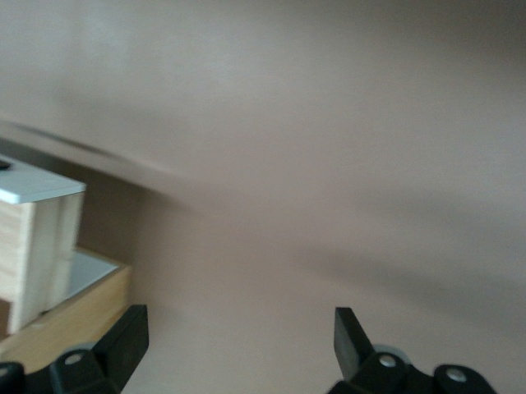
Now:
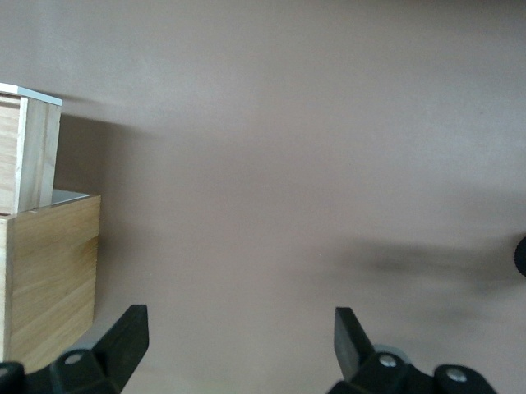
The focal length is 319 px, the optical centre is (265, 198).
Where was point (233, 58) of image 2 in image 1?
[306, 132]
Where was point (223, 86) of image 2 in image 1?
[287, 166]
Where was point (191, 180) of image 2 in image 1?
[232, 271]
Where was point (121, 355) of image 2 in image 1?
on the gripper
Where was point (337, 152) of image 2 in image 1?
[428, 272]
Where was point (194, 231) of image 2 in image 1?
[229, 327]
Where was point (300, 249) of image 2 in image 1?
hidden
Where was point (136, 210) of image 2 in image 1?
[167, 290]
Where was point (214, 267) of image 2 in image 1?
[248, 369]
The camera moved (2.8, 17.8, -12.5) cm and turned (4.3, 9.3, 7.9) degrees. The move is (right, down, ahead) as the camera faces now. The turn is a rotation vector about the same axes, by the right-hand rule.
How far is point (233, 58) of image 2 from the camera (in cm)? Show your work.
In image 1: (306, 132)
Lens distortion: small
Without the rotation = (306, 132) rotated by (-4.3, -9.3, -7.9) degrees = (246, 156)
Shift in y = 156 − 58 = 98 px
Pixels from centre = 156 − 198 = -42 px
Depth = (focal length × move down − pixels from centre × move ahead) / shift = (319 × 17.8 − (-42) × (-12.5)) / 98 = (5678.2 − 525) / 98 = 5153.2 / 98 = 52.6 cm
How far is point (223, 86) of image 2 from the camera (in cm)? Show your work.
In image 1: (287, 166)
Lens distortion: small
Without the rotation = (287, 166) rotated by (-4.3, -9.3, -7.9) degrees = (232, 191)
Shift in y = 191 − 86 = 105 px
Pixels from centre = 191 − 198 = -7 px
Depth = (focal length × move down − pixels from centre × move ahead) / shift = (319 × 17.8 − (-7) × (-12.5)) / 105 = (5678.2 − 87.5) / 105 = 5590.7 / 105 = 53.2 cm
